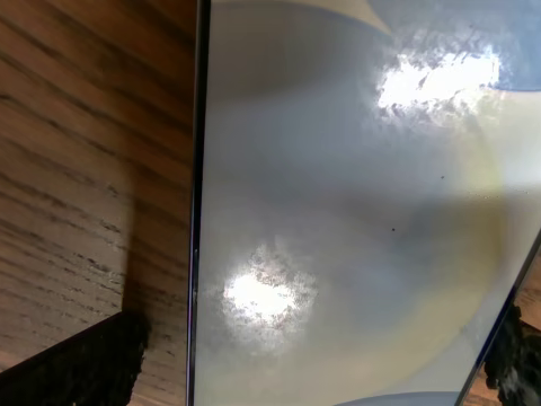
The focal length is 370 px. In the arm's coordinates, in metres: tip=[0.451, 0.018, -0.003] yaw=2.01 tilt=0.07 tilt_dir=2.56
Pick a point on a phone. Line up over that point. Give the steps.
Phone: pixel (400, 116)
Going straight down, the gripper lands at: (315, 329)
Error right in the image ≈ 0.017 m
Error up in the image ≈ 0.056 m
Image right, in the arm's axes = (cos(yaw), sin(yaw)) = (cos(2.01), sin(2.01)) = (-0.425, 0.905)
Image up, in the arm's axes = (-sin(yaw), cos(yaw)) = (-0.905, -0.425)
Move = error right × image right + error up × image up = 0.017 × (-0.425, 0.905) + 0.056 × (-0.905, -0.425) = (-0.058, -0.008) m
Goal = tip + move = (0.451, 0.018) + (-0.058, -0.008) = (0.393, 0.010) m
Length of the move = √((-0.058)² + (-0.008)²) = 0.059 m
Lined up before moving (within 0.02 m)? 0.059 ≥ 0.02, so no
